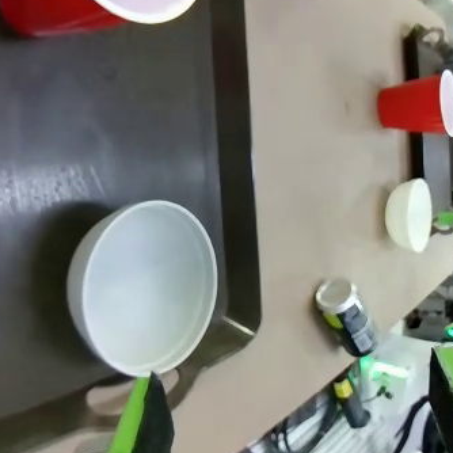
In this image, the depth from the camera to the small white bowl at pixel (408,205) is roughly 706 millimetres.
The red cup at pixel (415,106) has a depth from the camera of 690 millimetres.
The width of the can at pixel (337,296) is 45 millimetres.
